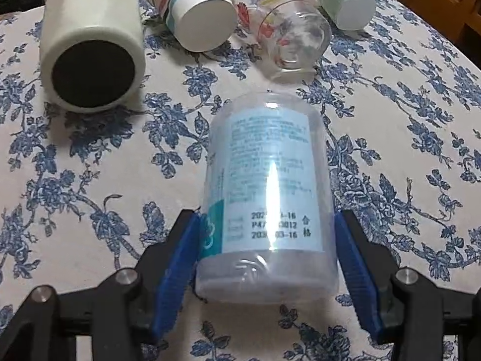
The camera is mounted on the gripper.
Query: which direction in depth does the pale blue label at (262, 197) travel to get to the wooden dresser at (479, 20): farther from the camera or closer to it?
A. farther
B. closer
Result: A. farther
Query: Going by the image alone, is the pale blue label on the right or the left of the wooden dresser?
A. left
B. right
Result: A. left
Query: Measured from the wooden dresser, is the pale blue label up or down in the camera frame?
A. down
B. up
Result: A. down
Query: Does the pale blue label span less than 8 cm in width?
A. Yes
B. No
Result: A. Yes
